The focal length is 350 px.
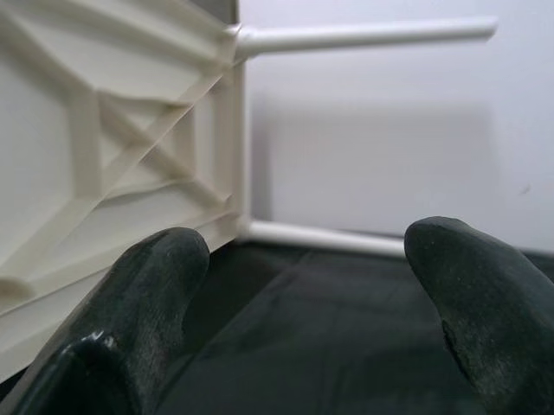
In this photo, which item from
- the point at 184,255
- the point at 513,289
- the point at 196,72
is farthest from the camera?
the point at 196,72

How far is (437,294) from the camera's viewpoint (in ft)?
0.283

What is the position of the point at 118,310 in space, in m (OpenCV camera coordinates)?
(-0.028, 0.019, 0.062)

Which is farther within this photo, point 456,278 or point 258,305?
point 258,305

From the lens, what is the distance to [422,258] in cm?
9.2

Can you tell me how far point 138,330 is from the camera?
0.063 m

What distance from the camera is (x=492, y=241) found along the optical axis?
0.076m

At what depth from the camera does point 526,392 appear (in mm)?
62

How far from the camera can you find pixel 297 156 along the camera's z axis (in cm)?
72.4

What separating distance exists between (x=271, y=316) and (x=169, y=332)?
40.0 cm

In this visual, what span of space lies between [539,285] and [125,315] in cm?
7.4

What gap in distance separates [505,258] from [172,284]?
0.070m

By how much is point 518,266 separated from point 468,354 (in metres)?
0.022

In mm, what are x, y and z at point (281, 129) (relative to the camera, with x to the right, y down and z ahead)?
(12, -155, 727)

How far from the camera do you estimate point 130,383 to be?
0.199 ft

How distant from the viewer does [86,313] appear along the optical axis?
61 mm

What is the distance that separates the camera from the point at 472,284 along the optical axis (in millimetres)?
72

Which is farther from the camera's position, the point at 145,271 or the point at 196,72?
the point at 196,72

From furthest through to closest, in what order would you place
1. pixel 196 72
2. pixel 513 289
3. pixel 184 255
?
pixel 196 72 > pixel 184 255 > pixel 513 289

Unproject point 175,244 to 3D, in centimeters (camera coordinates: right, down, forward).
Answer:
(-2.4, 1.0, 8.5)

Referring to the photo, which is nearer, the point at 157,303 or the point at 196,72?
the point at 157,303

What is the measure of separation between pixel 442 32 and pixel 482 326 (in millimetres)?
492

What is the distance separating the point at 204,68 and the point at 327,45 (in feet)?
0.542
